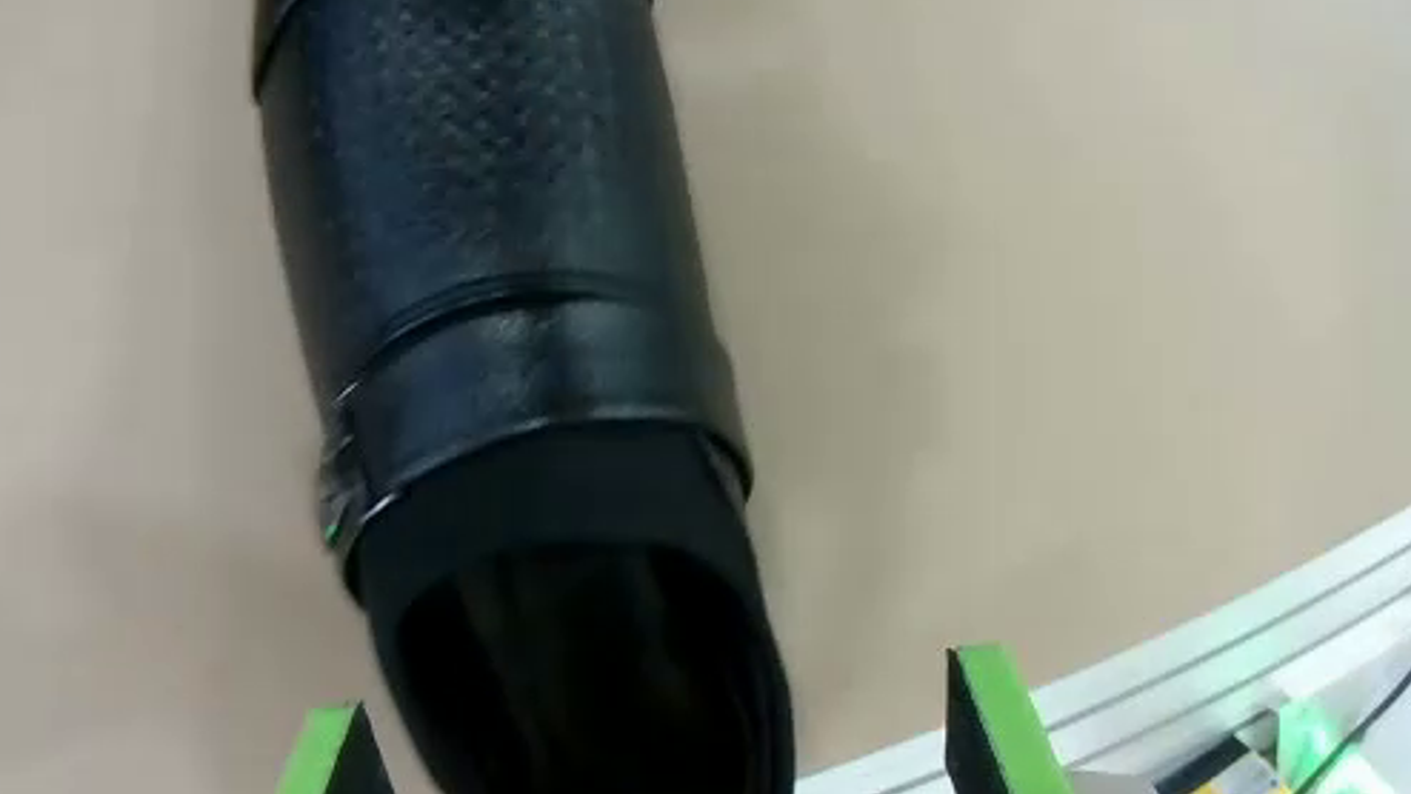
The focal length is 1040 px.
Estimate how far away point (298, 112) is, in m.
0.177
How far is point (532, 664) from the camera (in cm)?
17.4
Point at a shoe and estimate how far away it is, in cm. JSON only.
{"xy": [495, 332], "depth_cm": 16.0}
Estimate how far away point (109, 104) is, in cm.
21.2
